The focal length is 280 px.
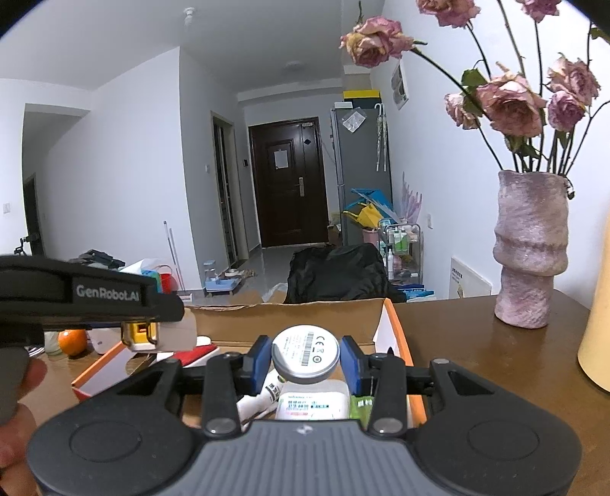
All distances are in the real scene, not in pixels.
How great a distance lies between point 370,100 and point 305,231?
253.7cm

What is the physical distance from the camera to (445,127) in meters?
1.16

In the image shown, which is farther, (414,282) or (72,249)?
(72,249)

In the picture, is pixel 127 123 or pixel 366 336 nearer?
pixel 366 336

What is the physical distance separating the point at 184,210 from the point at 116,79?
196.6 cm

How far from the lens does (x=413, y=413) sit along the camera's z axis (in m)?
0.17

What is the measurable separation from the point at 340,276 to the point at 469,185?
0.79 meters

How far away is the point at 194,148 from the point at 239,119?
182.0 centimetres

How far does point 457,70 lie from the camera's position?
85.2 cm

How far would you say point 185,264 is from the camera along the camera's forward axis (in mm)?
2700

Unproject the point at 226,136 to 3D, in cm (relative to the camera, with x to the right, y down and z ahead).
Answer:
(-117.4, -204.1, 369.7)

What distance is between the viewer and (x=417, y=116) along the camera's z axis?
154.9cm

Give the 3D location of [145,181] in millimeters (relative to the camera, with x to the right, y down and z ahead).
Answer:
(-1642, -955, 2460)

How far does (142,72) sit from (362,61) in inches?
128.83

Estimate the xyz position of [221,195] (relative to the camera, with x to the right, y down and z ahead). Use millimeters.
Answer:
(-1106, -1036, 3504)

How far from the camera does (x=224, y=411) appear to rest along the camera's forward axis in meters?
0.06

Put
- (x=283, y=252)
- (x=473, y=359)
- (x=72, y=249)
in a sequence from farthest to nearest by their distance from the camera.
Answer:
(x=283, y=252), (x=72, y=249), (x=473, y=359)

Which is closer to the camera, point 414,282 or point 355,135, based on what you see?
point 414,282

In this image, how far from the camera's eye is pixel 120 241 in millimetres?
2661

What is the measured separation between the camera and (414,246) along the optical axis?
1827 mm

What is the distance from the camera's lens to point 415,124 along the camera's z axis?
5.298 feet

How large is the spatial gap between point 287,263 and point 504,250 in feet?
11.43

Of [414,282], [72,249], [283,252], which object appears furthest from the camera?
[283,252]
